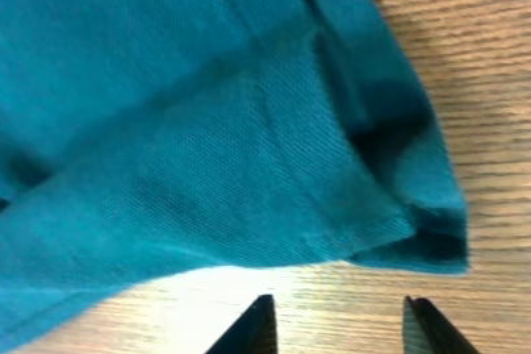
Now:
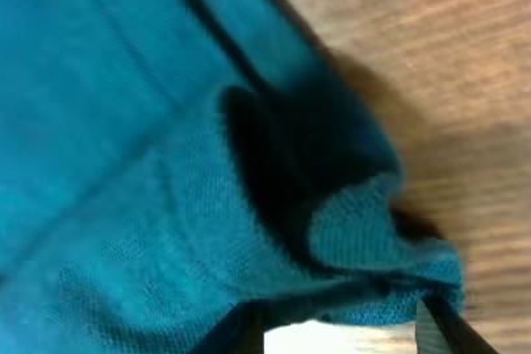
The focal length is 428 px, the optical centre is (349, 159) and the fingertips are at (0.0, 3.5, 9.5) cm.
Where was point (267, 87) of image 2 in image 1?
[331, 27]
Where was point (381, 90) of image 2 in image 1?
[416, 36]
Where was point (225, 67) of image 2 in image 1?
[298, 3]
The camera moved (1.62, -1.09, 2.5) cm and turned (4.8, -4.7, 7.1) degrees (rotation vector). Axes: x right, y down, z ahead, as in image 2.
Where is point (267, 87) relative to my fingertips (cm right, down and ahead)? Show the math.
In image 1: (331, 27)
Lens distortion: small
Corrected for the turn = (331, 27) rotated by (-4.8, 4.7, -7.1) degrees = (352, 66)
Disparity in x = 352 - 267 = 85 px
Pixels from centre = 352 - 349 = 3 px
Depth = (focal length * move right - pixels from centre * move ahead) / disparity = (428 * 1.62 - 3 * 2.5) / 85 = (693.36 - 7.5) / 85 = 685.86 / 85 = 8.1 cm
Right of the camera = (x - centre x) * depth / focal length = (267 - 349) * 8.1 / 428 = -1.6 cm
Down from the camera = (y - centre y) * depth / focal length = (87 - 159) * 8.1 / 428 = -1.4 cm
From the fingertips = (right, down, depth) - fingertips = (-1.6, -1.4, 8.1) - (0.0, 3.5, 9.5) = (-1.6, -4.9, -1.4) cm
Between the fingers? no
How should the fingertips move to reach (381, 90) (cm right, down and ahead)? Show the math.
In image 1: (416, 36)
Lens distortion: small
Corrected for the turn = (416, 36) rotated by (-4.8, 4.7, -7.1) degrees = (437, 63)
Disparity in x = 437 - 381 = 56 px
Pixels from centre = 437 - 349 = 88 px
Depth = (focal length * move right - pixels from centre * move ahead) / disparity = (428 * 1.62 - 88 * 2.5) / 56 = (693.36 - 220) / 56 = 473.36 / 56 = 8.5 cm
Right of the camera = (x - centre x) * depth / focal length = (381 - 349) * 8.5 / 428 = 0.6 cm
Down from the camera = (y - centre y) * depth / focal length = (90 - 159) * 8.5 / 428 = -1.4 cm
From the fingertips = (right, down, depth) - fingertips = (0.6, -1.4, 8.5) - (0.0, 3.5, 9.5) = (0.6, -4.9, -1.0) cm
Between the fingers? no
